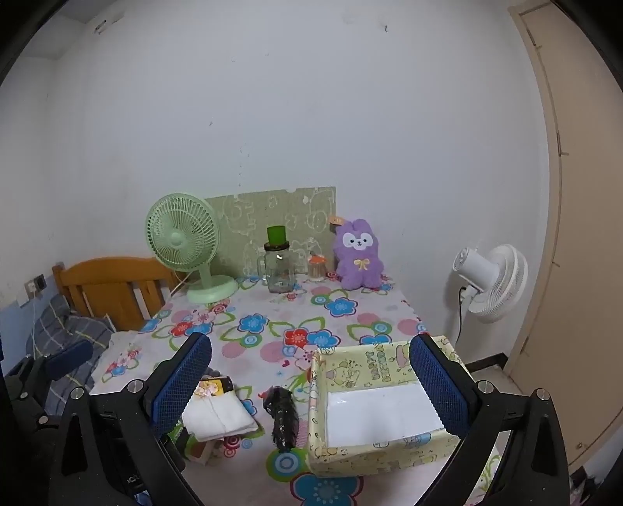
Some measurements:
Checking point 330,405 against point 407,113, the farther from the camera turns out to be point 407,113.
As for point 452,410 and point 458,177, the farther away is point 458,177.
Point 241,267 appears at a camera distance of 82.3 cm.
